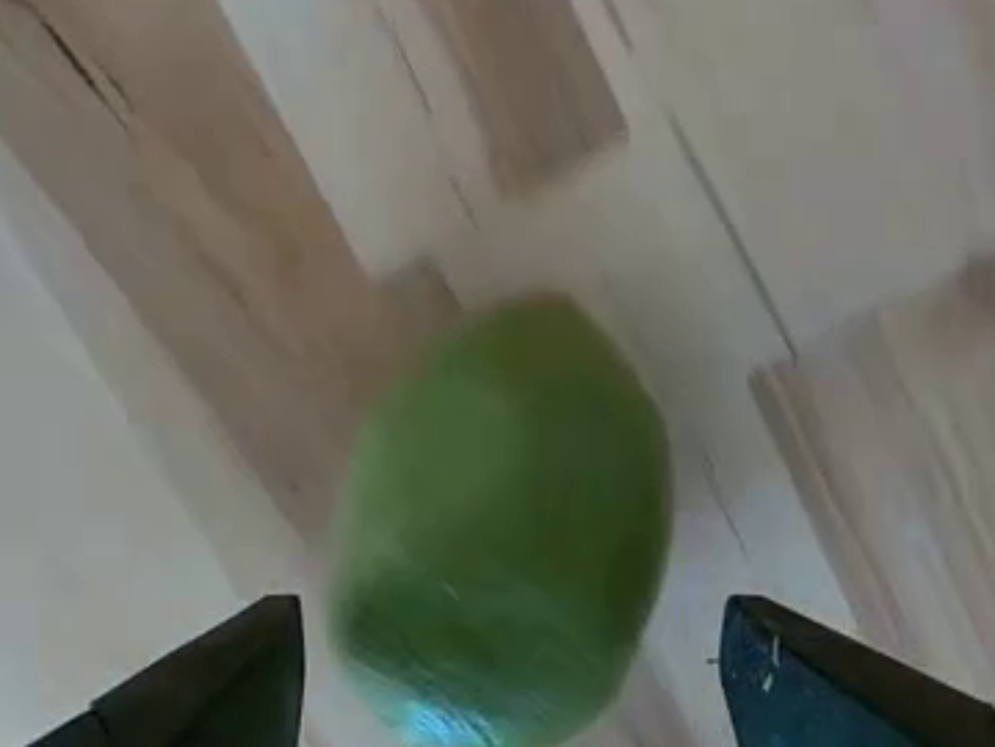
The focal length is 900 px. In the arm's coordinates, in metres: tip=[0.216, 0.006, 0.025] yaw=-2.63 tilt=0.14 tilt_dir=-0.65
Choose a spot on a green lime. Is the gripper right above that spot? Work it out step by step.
Green lime: pixel (501, 543)
Spot straight below the gripper: (525, 642)
Error right in the picture ≈ -0.003 m
Error up in the picture ≈ 0.012 m
Picture right, in the arm's axes = (cos(yaw), sin(yaw)) = (cos(-2.63), sin(-2.63)) = (-0.872, -0.490)
Picture up, in the arm's axes = (-sin(yaw), cos(yaw)) = (0.490, -0.872)
Move = error right × picture right + error up × picture up = -0.003 × (-0.872, -0.490) + 0.012 × (0.490, -0.872) = (0.008, -0.009) m
Target = tip + move = (0.216, 0.006) + (0.008, -0.009) = (0.224, -0.003) m
Distance to move = √(0.008² + (-0.009)²) = 0.012 m
Lined up (within 0.02 m)? 0.012 < 0.02, so yes
